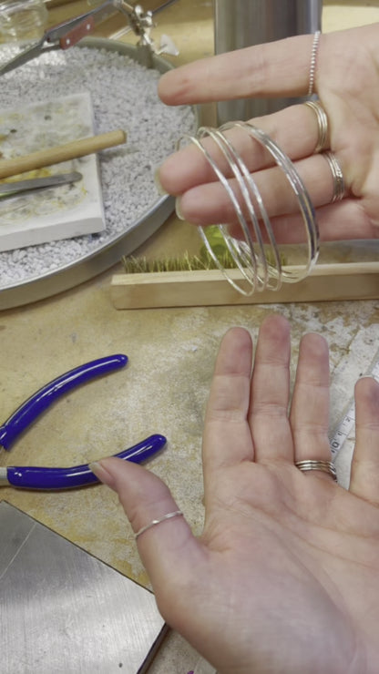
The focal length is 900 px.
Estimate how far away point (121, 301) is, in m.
0.413
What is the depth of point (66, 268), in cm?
41.3
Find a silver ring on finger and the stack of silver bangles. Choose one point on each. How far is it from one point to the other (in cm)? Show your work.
Silver ring on finger: pixel (320, 125), depth ≈ 36.3 cm
Stack of silver bangles: pixel (255, 216), depth ≈ 32.9 cm
Difference across the image ≈ 5.0 cm
Depth difference = 36.3 - 32.9 = 3.4 cm
Straight-line distance = sqrt(difference across the image^2 + depth difference^2) = sqrt(5.0^2 + 3.4^2) = 6.0 cm
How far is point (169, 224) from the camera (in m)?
0.457
